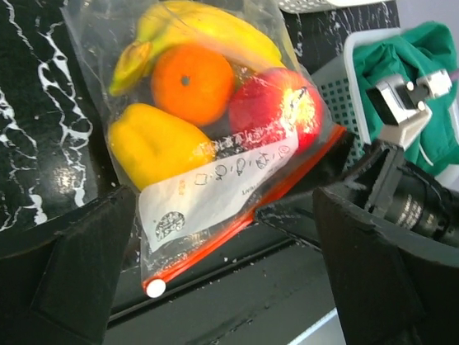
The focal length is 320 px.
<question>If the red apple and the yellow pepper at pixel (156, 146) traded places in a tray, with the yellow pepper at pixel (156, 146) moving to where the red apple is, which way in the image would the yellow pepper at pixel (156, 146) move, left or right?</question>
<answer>right</answer>
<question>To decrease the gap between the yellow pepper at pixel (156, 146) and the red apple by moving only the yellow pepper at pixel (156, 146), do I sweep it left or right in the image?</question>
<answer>right</answer>
